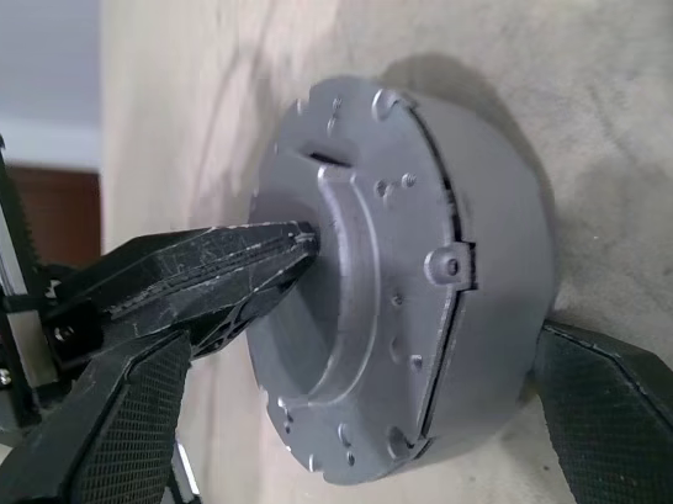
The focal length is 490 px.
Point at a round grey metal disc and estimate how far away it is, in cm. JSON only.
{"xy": [351, 356], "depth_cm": 10.4}
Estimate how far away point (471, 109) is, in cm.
10.2
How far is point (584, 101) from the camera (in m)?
0.087
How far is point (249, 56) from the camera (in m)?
0.202
